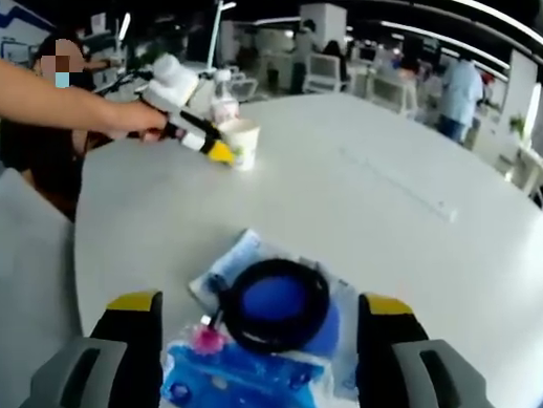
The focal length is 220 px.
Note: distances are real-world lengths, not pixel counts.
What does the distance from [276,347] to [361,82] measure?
3727 mm

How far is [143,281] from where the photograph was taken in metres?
0.23

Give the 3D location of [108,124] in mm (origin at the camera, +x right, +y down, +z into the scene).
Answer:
(-231, -113, 239)

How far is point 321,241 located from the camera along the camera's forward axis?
0.952 ft

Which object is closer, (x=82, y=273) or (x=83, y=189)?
(x=82, y=273)

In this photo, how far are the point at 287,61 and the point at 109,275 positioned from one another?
429.1 centimetres

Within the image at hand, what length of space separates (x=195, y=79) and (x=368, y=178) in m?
0.36

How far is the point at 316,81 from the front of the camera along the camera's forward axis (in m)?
2.48

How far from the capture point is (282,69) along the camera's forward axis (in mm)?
3681

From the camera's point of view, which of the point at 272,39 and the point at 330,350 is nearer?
the point at 330,350

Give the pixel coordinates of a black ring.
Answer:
(275, 304)

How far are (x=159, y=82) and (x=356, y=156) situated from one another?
423mm

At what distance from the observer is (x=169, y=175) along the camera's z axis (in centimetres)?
39.5

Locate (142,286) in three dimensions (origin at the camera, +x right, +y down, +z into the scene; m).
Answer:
(-0.153, 0.101, 0.220)

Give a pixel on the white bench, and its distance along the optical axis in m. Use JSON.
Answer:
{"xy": [383, 205], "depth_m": 0.352}

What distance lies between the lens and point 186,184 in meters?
0.38

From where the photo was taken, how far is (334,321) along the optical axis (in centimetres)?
19.7

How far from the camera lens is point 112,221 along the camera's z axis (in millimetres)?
296

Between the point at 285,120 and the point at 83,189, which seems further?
the point at 285,120
